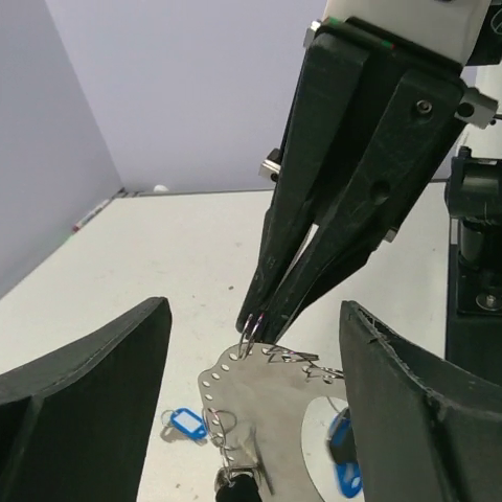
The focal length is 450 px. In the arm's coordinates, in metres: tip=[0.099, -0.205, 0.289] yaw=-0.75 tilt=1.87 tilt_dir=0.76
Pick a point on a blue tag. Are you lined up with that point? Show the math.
Blue tag: at (186, 420)
Going straight down, the gripper lands: below the picture
Gap right in the picture ≈ -0.139 m
Gap up in the picture ≈ 0.182 m
Picture right, in the arm's axes = (cos(yaw), sin(yaw)) = (cos(-0.75), sin(-0.75)) = (0.732, -0.682)
Picture up, in the arm's axes = (-sin(yaw), cos(yaw)) = (0.682, 0.732)
Move = gap right × picture right + gap up × picture up = -0.139 × (0.732, -0.682) + 0.182 × (0.682, 0.732) = (0.022, 0.228) m
Goal = tip + move = (0.099, -0.205) + (0.022, 0.228) = (0.121, 0.023) m
Distance to move = √(0.022² + 0.228²) = 0.229 m
Lined up (within 0.02 m)? 0.229 ≥ 0.02, so no
